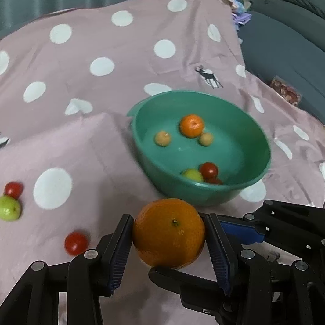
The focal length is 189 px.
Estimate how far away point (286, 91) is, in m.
0.532
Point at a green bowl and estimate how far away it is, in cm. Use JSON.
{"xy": [202, 196], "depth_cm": 22.0}
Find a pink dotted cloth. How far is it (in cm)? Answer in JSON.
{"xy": [98, 156], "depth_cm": 27.5}
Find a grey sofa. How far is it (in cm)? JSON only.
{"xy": [309, 62], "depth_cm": 51.3}
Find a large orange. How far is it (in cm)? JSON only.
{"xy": [168, 233], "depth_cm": 9.6}
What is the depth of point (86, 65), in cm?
43.2
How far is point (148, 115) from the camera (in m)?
0.296
